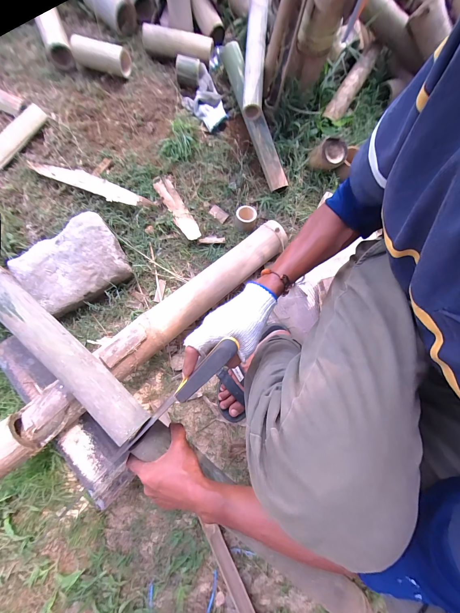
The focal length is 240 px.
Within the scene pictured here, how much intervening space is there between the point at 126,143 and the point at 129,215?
21.6cm

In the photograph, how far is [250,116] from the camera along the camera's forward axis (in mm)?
697

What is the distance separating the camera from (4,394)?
2.001ft

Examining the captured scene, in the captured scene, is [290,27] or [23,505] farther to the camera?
[290,27]

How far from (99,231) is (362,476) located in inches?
27.75

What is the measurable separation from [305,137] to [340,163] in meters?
0.149

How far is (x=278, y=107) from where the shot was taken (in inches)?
29.06

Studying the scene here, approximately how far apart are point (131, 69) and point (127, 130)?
7.53 inches

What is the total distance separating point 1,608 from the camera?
53.1 cm

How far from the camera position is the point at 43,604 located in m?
0.541

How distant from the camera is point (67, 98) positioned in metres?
0.705

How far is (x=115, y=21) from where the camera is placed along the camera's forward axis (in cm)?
70.9

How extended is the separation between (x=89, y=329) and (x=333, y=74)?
1.003 m

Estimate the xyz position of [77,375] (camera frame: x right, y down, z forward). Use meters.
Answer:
(-0.262, 0.119, 0.419)

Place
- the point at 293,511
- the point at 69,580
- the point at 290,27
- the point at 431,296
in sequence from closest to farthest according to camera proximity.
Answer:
the point at 293,511
the point at 431,296
the point at 69,580
the point at 290,27

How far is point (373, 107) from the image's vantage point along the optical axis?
31.10 inches

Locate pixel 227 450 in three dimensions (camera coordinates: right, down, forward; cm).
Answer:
(-0.7, 36.2, 61.3)

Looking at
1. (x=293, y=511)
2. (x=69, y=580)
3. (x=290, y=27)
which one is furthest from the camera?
(x=290, y=27)

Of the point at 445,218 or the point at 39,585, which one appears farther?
the point at 39,585

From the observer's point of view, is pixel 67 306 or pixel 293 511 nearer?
pixel 293 511

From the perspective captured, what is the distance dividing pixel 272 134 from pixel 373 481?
855mm

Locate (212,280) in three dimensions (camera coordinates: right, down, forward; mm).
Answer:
(-43, -65, 608)

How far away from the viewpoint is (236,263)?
0.621m
